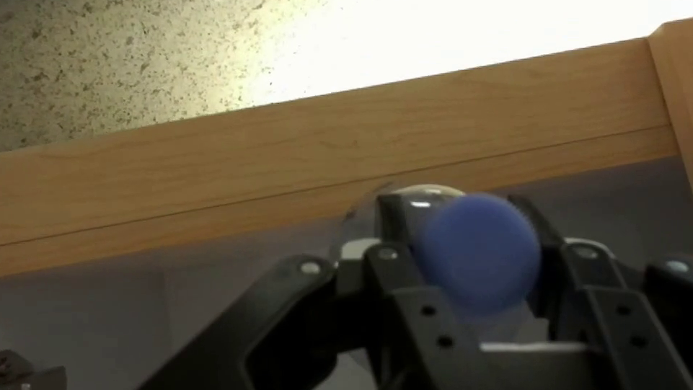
Could you estimate how far the spot at x=27, y=378 is from the camera?
~31 cm.
For this image, determine the depth of the spot at x=691, y=172.
~26 cm.
What depth does the camera see the blue cap @ x=479, y=252 at?
~13 cm.
Camera-to-spot at x=689, y=102 range?
~25 cm.
Which lies at a shorter distance from the camera: the spot at x=225, y=29 or the spot at x=115, y=389?
The spot at x=115, y=389.
Depth of the spot at x=647, y=122 from the viewer?
~27 cm.
Tell me the distance from the camera to the spot at x=181, y=32.
~59 cm.
